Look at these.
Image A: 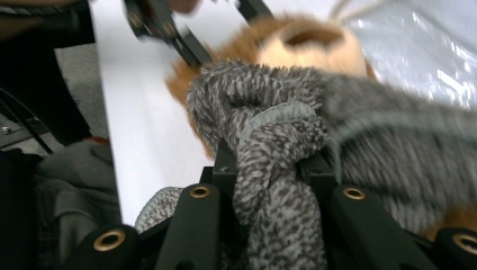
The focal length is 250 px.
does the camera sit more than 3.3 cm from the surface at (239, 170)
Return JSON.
{"value": true}

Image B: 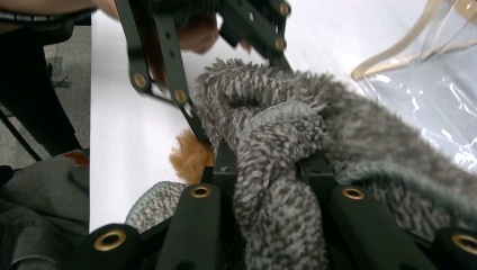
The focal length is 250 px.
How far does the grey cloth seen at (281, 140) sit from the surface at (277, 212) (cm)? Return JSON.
{"value_cm": 2.3}

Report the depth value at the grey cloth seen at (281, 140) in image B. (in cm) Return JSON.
{"value_cm": 7.7}

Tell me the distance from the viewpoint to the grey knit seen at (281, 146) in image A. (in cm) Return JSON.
{"value_cm": 7.7}

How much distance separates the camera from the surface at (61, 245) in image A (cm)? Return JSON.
{"value_cm": 24.7}

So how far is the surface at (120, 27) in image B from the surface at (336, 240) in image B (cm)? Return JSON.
{"value_cm": 36.6}

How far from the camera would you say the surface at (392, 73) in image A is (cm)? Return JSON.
{"value_cm": 26.4}

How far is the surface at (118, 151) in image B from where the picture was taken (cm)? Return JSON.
{"value_cm": 23.2}

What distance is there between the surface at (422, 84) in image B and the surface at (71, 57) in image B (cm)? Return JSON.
{"value_cm": 151.0}

